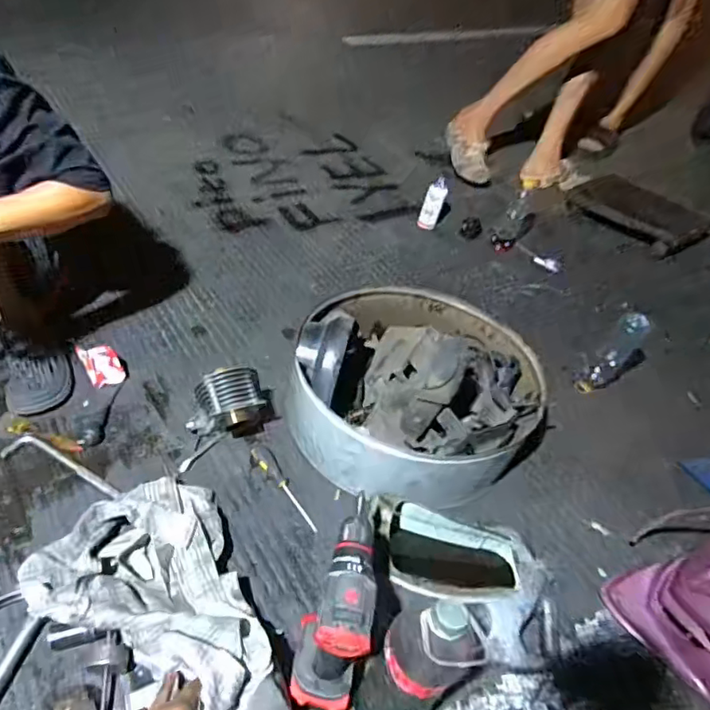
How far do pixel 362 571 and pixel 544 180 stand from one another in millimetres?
1673

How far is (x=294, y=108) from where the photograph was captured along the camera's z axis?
7.056 feet

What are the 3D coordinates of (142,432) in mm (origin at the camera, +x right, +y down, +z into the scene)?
(-391, 141, 936)

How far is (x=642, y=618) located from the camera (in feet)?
2.772

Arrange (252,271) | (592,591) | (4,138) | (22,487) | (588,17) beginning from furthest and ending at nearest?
1. (588,17)
2. (252,271)
3. (592,591)
4. (22,487)
5. (4,138)

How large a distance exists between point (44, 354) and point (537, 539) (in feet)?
3.080

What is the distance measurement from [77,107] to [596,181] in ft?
5.366

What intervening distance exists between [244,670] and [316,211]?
1267 mm

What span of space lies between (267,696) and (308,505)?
345 millimetres

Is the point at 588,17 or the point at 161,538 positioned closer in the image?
the point at 161,538

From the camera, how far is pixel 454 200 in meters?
1.811

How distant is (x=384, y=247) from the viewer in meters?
1.608

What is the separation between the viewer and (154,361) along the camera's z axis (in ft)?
3.502

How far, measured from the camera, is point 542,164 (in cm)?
197.3

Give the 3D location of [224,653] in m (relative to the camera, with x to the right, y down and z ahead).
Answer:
(-0.151, 0.344, 0.580)

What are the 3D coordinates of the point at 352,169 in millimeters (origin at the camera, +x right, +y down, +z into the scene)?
(-38, -573, 1872)

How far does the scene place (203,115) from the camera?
197.6 centimetres

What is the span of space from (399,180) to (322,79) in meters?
0.677

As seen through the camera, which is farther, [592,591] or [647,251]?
[647,251]

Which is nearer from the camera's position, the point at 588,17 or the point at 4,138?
the point at 4,138

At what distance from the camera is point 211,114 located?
6.560 feet

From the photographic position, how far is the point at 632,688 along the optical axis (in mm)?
806

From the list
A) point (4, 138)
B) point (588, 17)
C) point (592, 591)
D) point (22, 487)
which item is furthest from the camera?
point (588, 17)
